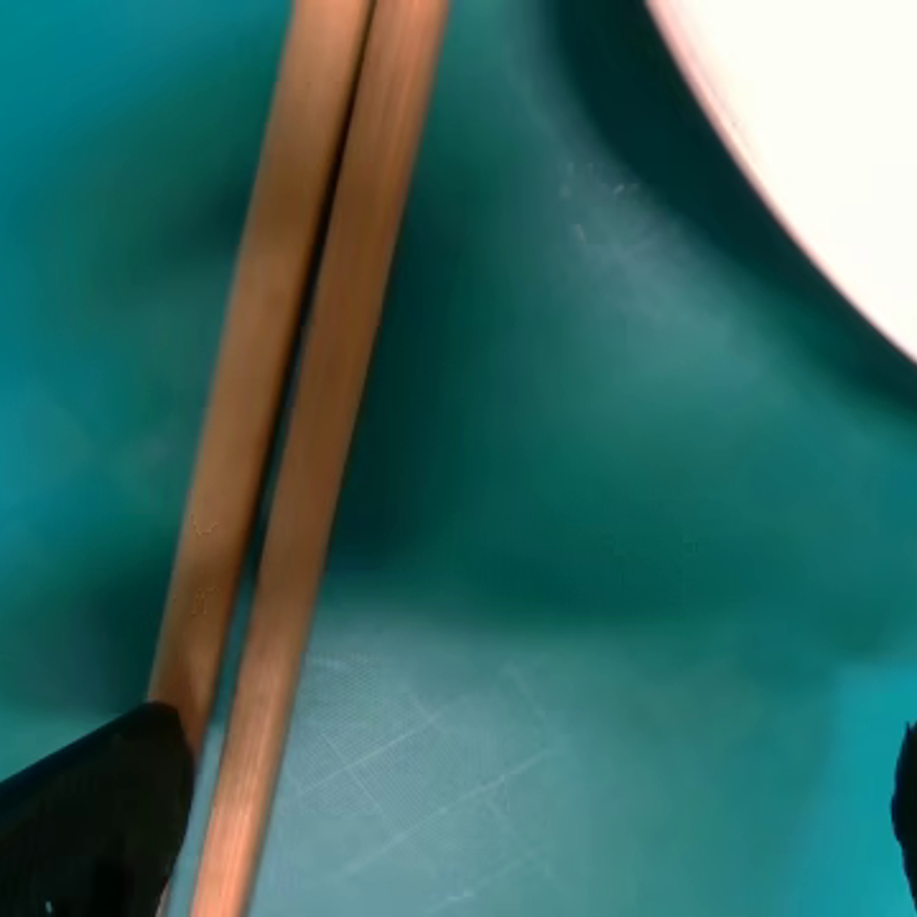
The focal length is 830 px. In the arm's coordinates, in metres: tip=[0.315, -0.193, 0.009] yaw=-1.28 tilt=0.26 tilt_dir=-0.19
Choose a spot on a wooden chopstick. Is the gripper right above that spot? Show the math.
Wooden chopstick: pixel (322, 403)
Spot straight below the gripper: (527, 694)
Offset right in the image ≈ -0.024 m
Offset up in the image ≈ 0.039 m
Image right, in the arm's axes = (cos(yaw), sin(yaw)) = (cos(-1.28), sin(-1.28)) = (0.287, -0.958)
Image up, in the arm's axes = (-sin(yaw), cos(yaw)) = (0.958, 0.287)
Move = offset right * image right + offset up * image up = -0.024 * (0.287, -0.958) + 0.039 * (0.958, 0.287) = (0.030, 0.034) m
Goal = tip + move = (0.315, -0.193) + (0.030, 0.034) = (0.345, -0.159) m
Distance to move = sqrt(0.030^2 + 0.034^2) = 0.045 m
Lined up (within 0.02 m)? 0.045 >= 0.02, so no
